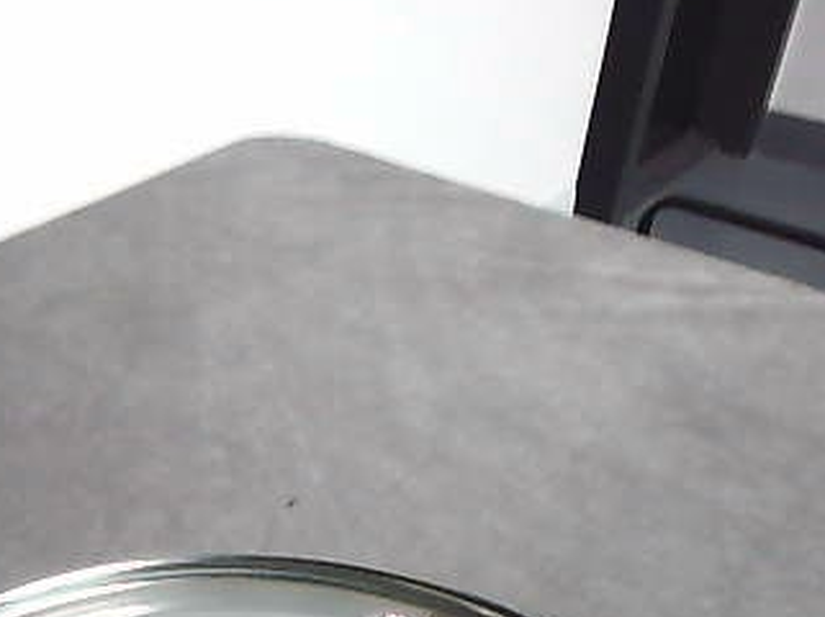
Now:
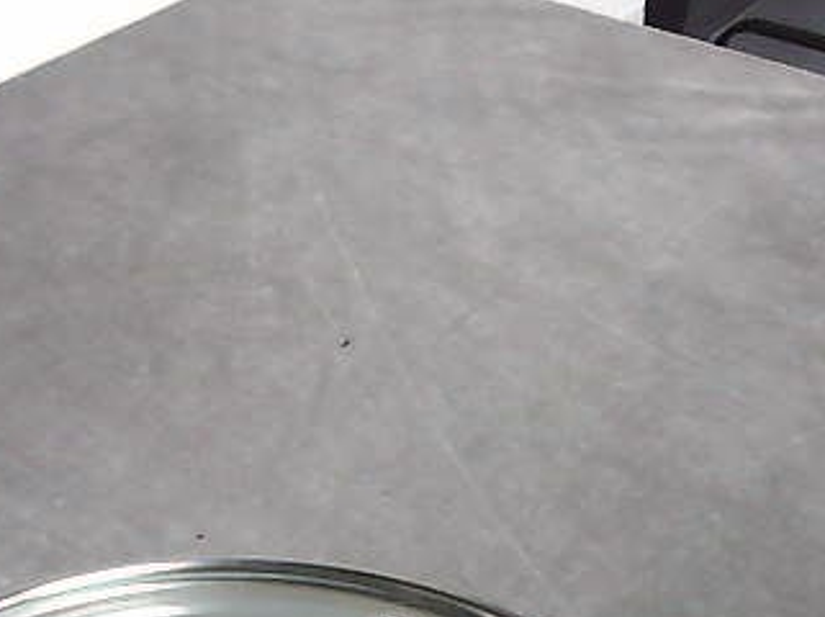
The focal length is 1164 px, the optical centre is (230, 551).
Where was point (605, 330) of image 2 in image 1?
[531, 497]
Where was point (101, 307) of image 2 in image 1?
[61, 464]
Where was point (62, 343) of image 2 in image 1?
[23, 498]
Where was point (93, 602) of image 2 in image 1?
moved
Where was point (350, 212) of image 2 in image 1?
[297, 380]
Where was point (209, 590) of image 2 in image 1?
moved
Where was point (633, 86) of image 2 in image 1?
[558, 270]
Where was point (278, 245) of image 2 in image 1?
[229, 410]
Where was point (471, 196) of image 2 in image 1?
[409, 368]
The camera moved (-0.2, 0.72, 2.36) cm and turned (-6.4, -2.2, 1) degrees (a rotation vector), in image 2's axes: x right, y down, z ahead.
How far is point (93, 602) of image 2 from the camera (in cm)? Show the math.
Match in image 1: it moved, so can't triangulate
Depth ≈ 19.0 cm
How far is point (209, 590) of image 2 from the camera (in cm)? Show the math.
Match in image 1: it moved, so can't triangulate
Depth ≈ 19.7 cm
